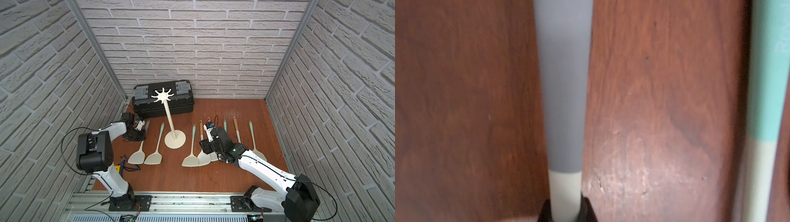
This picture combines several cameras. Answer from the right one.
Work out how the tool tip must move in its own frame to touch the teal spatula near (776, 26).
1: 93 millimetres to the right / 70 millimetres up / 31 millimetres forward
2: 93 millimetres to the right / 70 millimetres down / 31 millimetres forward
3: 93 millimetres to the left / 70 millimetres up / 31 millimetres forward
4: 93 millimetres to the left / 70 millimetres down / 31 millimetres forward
1
